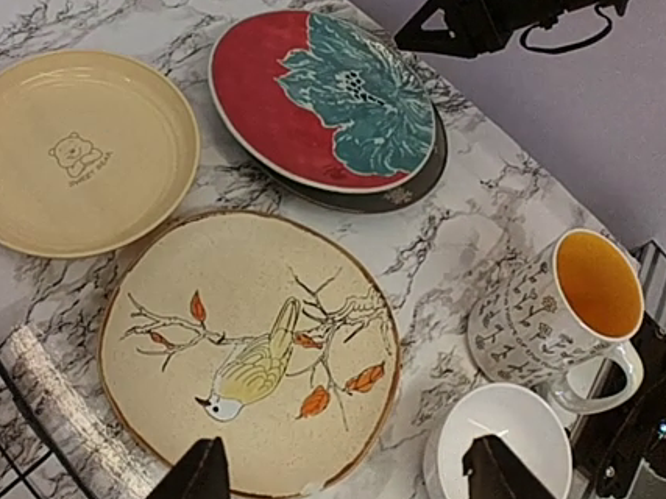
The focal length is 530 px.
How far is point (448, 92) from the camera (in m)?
0.585
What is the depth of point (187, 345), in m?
0.323
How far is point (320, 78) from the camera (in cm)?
48.8
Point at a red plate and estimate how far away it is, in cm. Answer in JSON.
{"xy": [325, 105], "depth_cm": 47.1}
